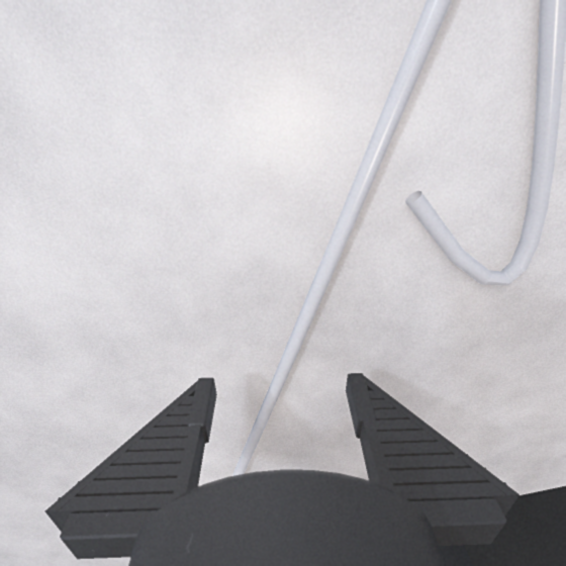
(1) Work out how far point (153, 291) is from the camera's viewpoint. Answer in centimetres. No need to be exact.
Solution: About 13cm.
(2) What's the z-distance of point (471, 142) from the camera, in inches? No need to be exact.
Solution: About 4in.
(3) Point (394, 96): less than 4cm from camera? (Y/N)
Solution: N.
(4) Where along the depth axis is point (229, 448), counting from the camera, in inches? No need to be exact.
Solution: About 8in.
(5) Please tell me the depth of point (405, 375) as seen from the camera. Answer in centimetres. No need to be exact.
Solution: About 16cm.
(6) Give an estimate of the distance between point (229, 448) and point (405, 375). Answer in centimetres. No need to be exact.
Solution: About 10cm.
